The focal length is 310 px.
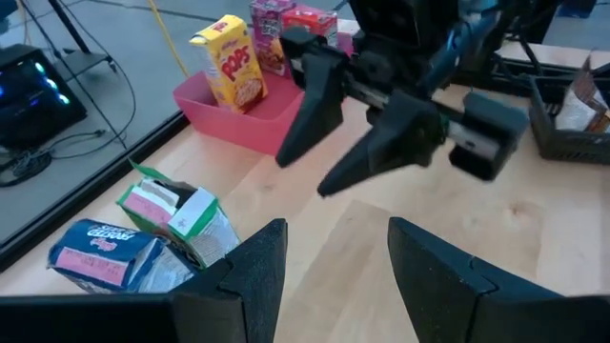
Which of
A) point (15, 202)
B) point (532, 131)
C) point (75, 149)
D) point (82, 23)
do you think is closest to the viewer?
point (532, 131)

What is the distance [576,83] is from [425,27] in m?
0.264

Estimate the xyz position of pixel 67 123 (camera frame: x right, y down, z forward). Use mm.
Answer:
(-1656, -354, 2102)

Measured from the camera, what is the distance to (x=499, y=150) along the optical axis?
0.557ft

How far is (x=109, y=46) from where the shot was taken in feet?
9.948

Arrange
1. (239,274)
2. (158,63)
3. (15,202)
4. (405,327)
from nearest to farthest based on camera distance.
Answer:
(239,274) → (405,327) → (15,202) → (158,63)

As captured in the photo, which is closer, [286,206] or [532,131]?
[286,206]

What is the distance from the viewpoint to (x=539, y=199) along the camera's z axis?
1.083 feet

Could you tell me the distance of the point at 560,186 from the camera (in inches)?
13.34

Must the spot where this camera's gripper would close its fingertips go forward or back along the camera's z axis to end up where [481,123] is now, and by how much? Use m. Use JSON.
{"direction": "forward", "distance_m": 0.067}

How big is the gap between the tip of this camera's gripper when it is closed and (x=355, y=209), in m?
0.243

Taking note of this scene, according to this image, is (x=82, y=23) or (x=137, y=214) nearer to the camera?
(x=137, y=214)

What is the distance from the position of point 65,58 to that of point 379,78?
3.159 meters

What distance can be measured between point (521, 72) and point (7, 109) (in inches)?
99.36

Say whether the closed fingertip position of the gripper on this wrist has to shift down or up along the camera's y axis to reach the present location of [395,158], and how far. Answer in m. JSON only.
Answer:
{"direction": "up", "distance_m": 0.029}

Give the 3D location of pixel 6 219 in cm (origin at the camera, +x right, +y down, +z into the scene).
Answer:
(-154.2, 23.0, 156.4)

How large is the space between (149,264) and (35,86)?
241.4 cm

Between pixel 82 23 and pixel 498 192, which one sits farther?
pixel 82 23

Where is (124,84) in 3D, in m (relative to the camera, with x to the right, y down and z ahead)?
(-1.470, -0.725, 2.455)

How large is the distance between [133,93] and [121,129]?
0.460m

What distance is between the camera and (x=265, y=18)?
490mm

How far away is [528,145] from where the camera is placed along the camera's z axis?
0.385m

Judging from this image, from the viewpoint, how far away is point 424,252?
0.079 m

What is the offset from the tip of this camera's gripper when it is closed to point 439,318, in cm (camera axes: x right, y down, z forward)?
(2.1, 1.5, -3.7)

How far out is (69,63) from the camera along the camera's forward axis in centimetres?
242.1

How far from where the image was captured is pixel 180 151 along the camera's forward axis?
0.452 m
